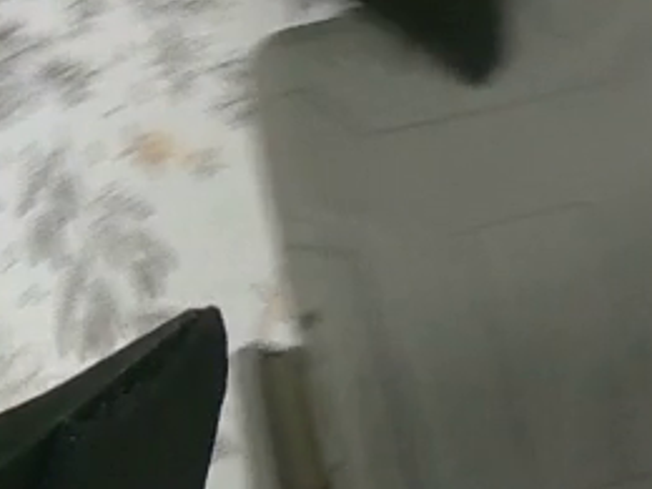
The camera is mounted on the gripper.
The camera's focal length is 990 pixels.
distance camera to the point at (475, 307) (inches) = 8.7
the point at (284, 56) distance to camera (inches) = 9.7
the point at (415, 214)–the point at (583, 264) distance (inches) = 1.6
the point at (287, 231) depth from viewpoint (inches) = 9.2
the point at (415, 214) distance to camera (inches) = 9.1
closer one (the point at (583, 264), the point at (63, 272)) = point at (583, 264)
